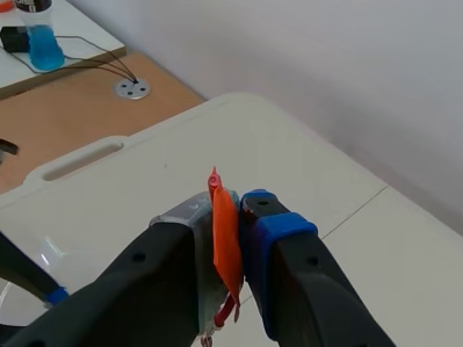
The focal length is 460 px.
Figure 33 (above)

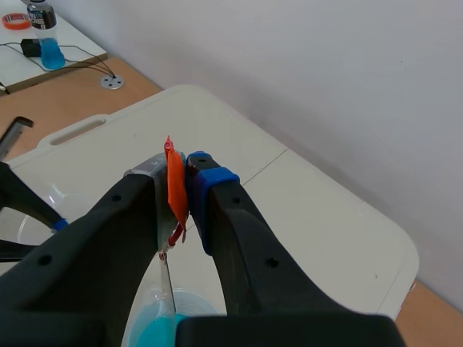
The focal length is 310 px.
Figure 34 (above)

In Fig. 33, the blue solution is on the left.
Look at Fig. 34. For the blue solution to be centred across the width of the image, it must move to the right.
